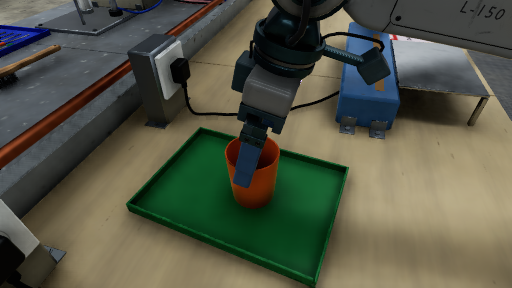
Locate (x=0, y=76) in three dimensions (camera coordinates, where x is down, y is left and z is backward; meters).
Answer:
(-0.163, 0.617, -0.707)

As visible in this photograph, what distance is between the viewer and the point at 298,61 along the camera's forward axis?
0.262 m

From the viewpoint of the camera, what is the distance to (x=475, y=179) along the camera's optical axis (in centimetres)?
46.6

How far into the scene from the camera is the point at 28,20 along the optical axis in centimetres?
112.5

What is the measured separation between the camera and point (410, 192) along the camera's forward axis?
44.8cm

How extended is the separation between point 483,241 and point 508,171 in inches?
6.69

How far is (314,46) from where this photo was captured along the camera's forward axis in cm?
26.9

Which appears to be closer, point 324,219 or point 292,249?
point 292,249

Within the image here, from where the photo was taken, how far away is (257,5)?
4.017ft

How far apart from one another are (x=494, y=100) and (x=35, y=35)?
130.0 cm

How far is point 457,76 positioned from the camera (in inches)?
22.87

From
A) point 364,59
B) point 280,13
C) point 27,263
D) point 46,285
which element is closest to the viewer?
point 280,13

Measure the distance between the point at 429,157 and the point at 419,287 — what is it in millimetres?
246

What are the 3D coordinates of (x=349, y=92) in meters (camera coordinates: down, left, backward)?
(-0.095, -0.173, -0.542)

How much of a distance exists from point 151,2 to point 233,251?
1.189 m

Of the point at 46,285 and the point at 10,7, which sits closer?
the point at 46,285

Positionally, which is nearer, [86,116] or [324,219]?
[324,219]

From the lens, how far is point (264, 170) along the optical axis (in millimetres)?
370

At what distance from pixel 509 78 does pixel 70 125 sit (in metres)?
3.209

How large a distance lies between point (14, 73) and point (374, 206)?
0.883 meters

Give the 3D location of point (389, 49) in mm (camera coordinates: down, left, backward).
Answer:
(-222, -313, -687)

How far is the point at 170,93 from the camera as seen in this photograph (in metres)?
0.557

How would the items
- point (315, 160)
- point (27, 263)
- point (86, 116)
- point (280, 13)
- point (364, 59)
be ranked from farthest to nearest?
point (86, 116) → point (315, 160) → point (27, 263) → point (364, 59) → point (280, 13)
